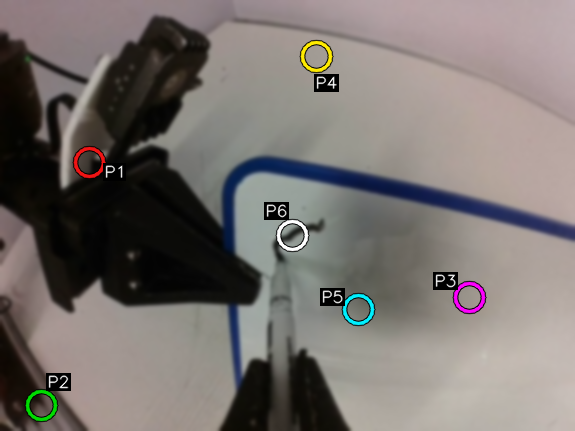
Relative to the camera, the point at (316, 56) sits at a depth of 47.5 cm.
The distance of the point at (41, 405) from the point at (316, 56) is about 65.4 cm.
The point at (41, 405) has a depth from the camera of 24.9 cm.
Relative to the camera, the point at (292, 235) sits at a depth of 13.4 cm.
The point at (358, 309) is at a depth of 14.1 cm.
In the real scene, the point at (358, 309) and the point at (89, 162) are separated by 15.4 cm, point to point.
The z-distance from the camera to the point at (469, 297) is 11.6 cm.
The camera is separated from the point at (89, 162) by 13.6 cm.
